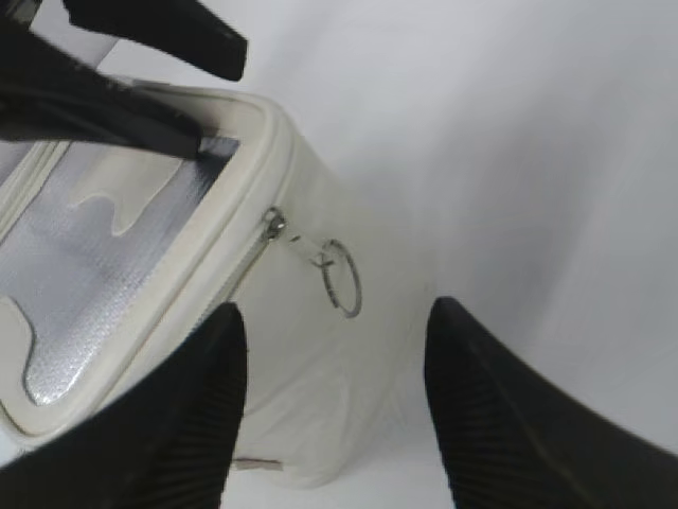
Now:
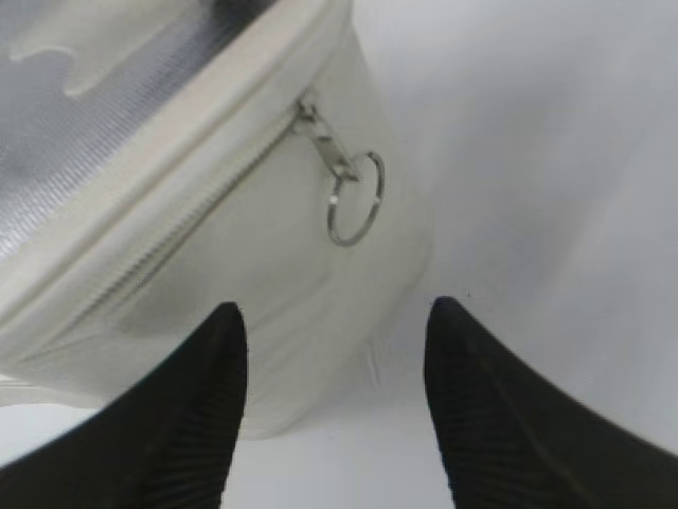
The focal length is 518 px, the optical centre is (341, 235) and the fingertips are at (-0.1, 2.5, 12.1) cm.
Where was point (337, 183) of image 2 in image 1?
[323, 269]
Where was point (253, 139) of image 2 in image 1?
[235, 253]
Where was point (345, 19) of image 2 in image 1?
[290, 152]
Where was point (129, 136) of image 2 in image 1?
[156, 263]
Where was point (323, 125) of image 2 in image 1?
[292, 229]
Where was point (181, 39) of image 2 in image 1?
[185, 183]
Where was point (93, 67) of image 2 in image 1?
[130, 210]
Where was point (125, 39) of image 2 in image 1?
[149, 186]
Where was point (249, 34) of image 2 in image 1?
[222, 178]
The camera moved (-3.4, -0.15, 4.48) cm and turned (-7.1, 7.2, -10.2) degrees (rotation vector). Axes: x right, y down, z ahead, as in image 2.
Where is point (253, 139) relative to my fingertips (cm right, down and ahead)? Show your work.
Match in image 1: (235, 253)
Lens distortion: small
Corrected for the turn = (235, 253) rotated by (7.1, -7.2, 10.2) degrees = (169, 163)
Disparity in x = 169 - 253 = -84 px
Pixels from centre = 169 - 341 = -172 px
Depth = (focal length * move right - pixels from centre * move ahead) / disparity = (518 * (-3.4) - (-172) * 4.48) / (-84) = (-1761.2 - (-770.56)) / (-84) = -990.64 / (-84) = 11.8 cm
Right of the camera = (x - centre x) * depth / focal length = (253 - 341) * 11.8 / 518 = -2.0 cm
Down from the camera = (y - centre y) * depth / focal length = (139 - 235) * 11.8 / 518 = -2.2 cm
Offset = (right, down, depth) - fingertips = (-2.0, -2.2, 11.8) - (-0.1, 2.5, 12.1) = (-1.9, -4.7, -0.3) cm
Between the fingers? no
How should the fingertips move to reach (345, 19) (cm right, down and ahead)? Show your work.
Match in image 1: (290, 152)
Lens distortion: small
Corrected for the turn = (290, 152) rotated by (7.1, -7.2, 10.2) degrees = (243, 68)
Disparity in x = 243 - 345 = -102 px
Pixels from centre = 243 - 341 = -98 px
Depth = (focal length * move right - pixels from centre * move ahead) / disparity = (518 * (-3.4) - (-98) * 4.48) / (-102) = (-1761.2 - (-439.04)) / (-102) = -1322.16 / (-102) = 13.0 cm
Right of the camera = (x - centre x) * depth / focal length = (345 - 341) * 13.0 / 518 = 0.1 cm
Down from the camera = (y - centre y) * depth / focal length = (19 - 235) * 13.0 / 518 = -5.4 cm
Offset = (right, down, depth) - fingertips = (0.1, -5.4, 13.0) - (-0.1, 2.5, 12.1) = (0.2, -7.9, 0.9) cm
Between the fingers? no
